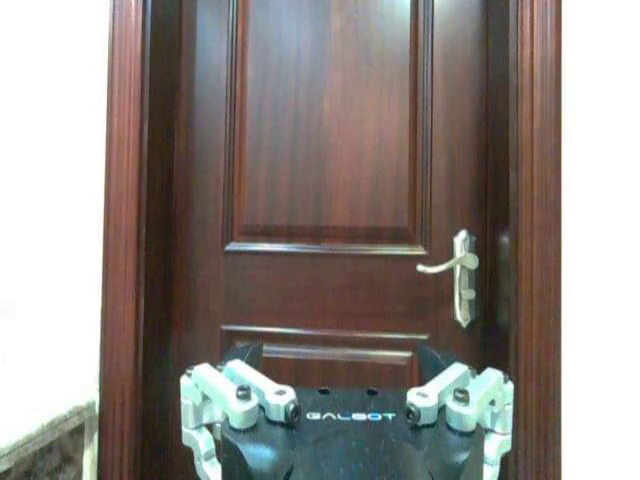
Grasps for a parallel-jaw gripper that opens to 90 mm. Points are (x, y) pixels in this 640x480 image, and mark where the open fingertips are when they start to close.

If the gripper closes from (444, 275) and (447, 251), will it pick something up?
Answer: Yes

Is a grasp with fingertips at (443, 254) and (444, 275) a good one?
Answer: Yes

